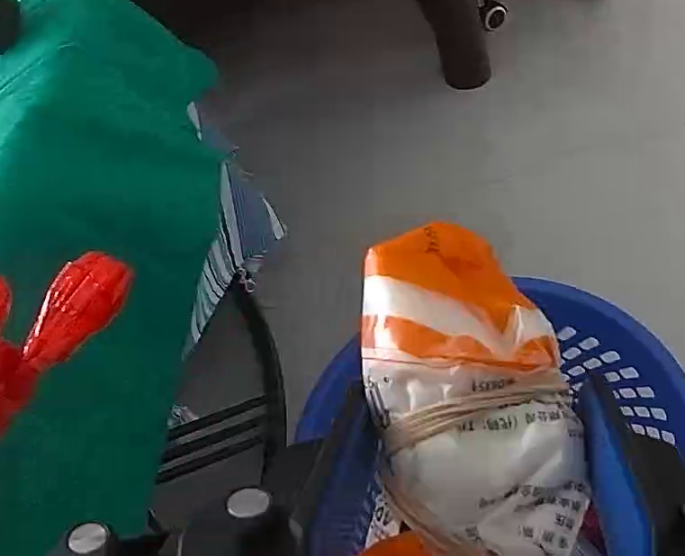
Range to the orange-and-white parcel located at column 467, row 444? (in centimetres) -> 10.1
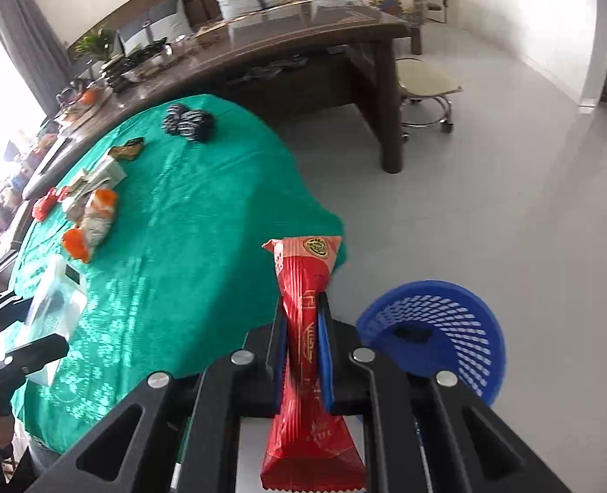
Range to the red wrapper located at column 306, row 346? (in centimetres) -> 9.6
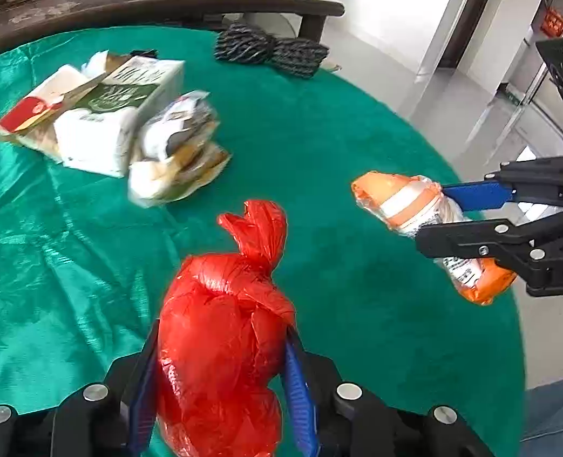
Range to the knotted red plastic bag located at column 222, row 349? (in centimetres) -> 9.4
